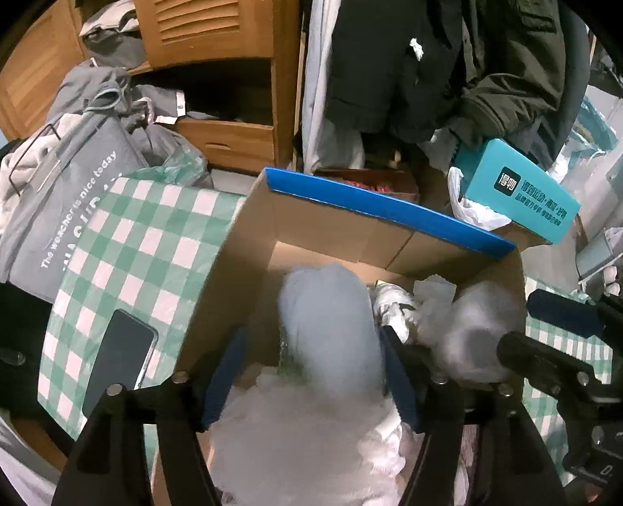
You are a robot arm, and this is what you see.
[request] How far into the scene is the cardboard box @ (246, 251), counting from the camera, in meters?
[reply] 0.186 m.
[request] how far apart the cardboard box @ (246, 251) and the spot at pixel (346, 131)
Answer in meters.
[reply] 0.545 m.
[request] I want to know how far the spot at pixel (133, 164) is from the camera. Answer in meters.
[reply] 0.343 m.
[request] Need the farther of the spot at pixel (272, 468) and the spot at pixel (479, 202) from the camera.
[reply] The spot at pixel (479, 202).
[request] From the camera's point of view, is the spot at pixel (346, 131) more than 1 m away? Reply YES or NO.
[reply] NO.
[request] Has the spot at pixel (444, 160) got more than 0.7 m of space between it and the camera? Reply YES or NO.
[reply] NO.
